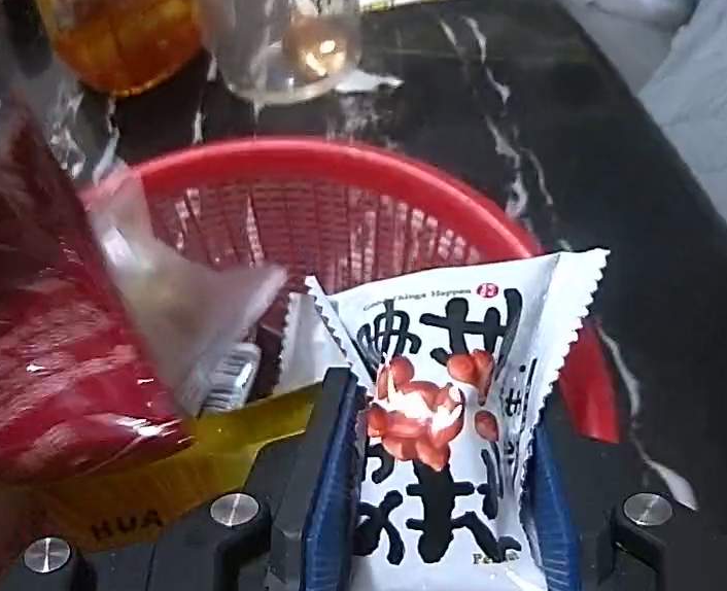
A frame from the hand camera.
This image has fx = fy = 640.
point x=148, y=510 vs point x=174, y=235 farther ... point x=174, y=235
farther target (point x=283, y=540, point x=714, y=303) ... point x=714, y=303
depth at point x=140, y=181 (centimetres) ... 18.2
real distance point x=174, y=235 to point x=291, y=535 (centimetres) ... 13.5
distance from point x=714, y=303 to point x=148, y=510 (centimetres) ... 18.7
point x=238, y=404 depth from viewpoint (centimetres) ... 15.1
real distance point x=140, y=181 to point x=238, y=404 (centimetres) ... 7.7
